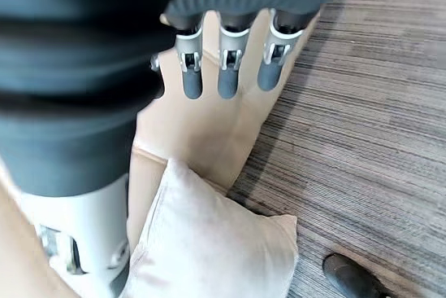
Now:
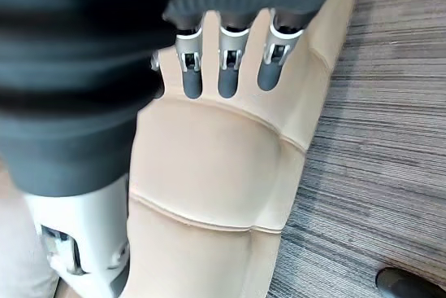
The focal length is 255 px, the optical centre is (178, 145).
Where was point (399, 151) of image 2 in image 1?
[339, 136]
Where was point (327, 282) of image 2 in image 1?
hidden
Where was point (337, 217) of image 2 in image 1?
[277, 188]
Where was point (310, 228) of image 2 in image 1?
[253, 195]
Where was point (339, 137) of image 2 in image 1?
[292, 117]
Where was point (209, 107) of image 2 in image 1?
hidden
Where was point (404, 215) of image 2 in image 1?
[333, 190]
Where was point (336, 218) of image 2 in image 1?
[277, 188]
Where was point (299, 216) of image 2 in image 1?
[245, 184]
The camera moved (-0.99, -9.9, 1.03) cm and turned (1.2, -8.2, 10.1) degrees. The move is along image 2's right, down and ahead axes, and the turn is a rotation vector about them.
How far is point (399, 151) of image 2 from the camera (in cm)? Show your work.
In image 1: (339, 136)
Lens distortion: small
With the camera's turn undone = (339, 136) rotated by (-1.2, 8.2, -10.1) degrees = (391, 106)
Shift in y = 106 − 151 = -45 px
Pixels from centre = 106 − 145 = -39 px
Depth = (focal length × move down − pixels from centre × move ahead) / shift = (255 × (-9.9) − (-39) × 1.03) / (-45) = (-2524.5 − (-40.17)) / (-45) = -2484.33 / (-45) = 55.2 cm
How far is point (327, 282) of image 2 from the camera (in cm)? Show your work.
In image 1: hidden, so can't triangulate
Estimated depth ≈ 59.2 cm
